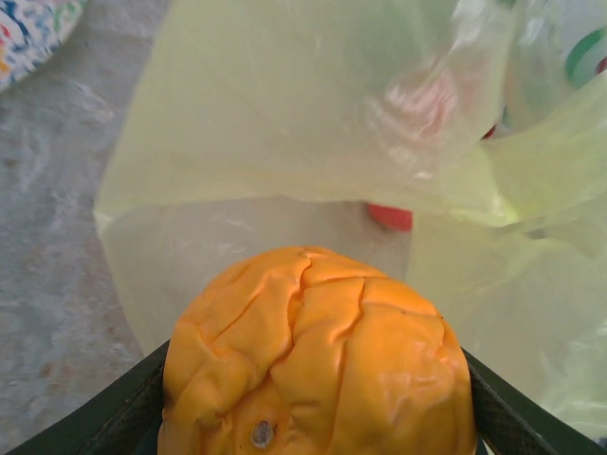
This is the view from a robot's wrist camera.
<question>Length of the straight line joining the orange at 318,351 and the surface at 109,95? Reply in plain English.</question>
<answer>I'd say 0.194 m.</answer>
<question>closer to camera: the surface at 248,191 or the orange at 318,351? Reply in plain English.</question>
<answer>The orange at 318,351 is the nearer one.</answer>
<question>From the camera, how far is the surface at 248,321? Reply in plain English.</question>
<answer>Around 0.073 m.</answer>
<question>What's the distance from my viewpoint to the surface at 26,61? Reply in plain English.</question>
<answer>Close to 0.176 m.</answer>
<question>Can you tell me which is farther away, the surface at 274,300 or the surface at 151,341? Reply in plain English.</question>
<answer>The surface at 151,341 is the farther one.</answer>
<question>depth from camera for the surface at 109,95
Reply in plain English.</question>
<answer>Looks like 0.199 m.</answer>
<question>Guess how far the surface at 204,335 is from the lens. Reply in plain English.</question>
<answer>Maybe 0.076 m.</answer>
